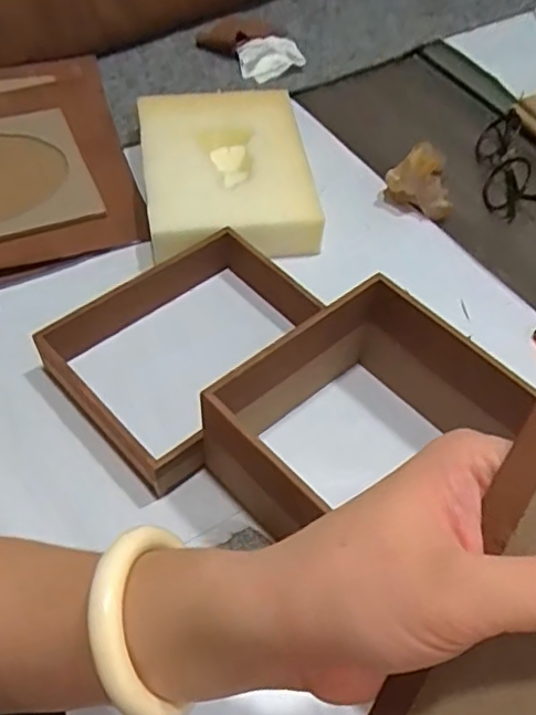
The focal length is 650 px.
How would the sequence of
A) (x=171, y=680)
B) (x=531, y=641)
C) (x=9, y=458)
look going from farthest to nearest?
(x=9, y=458) → (x=171, y=680) → (x=531, y=641)

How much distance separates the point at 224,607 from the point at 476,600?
0.08 m

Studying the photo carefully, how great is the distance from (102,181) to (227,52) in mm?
212

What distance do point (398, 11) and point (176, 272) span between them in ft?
1.98

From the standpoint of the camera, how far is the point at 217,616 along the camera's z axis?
20.3 centimetres

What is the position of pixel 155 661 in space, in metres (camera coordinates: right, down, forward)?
(-0.042, 0.113, 0.228)

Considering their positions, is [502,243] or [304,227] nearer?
[304,227]

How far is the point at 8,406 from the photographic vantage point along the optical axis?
0.52 meters

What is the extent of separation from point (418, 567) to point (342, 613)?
0.03m

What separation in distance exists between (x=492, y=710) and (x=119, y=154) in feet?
2.27

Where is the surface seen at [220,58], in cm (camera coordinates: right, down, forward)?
(-5.5, -34.1, 79.7)

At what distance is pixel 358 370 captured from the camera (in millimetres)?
537

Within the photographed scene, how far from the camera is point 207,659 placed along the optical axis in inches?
8.46

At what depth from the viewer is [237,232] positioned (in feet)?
1.88

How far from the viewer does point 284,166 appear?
608mm

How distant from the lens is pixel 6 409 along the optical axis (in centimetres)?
51.7

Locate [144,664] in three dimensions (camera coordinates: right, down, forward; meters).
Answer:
(-0.047, 0.117, 0.232)

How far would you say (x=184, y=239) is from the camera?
0.58 metres

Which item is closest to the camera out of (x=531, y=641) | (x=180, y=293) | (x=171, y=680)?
(x=531, y=641)

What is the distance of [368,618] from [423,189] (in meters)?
0.54

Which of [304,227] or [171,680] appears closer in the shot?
[171,680]

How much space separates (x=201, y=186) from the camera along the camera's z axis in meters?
0.61
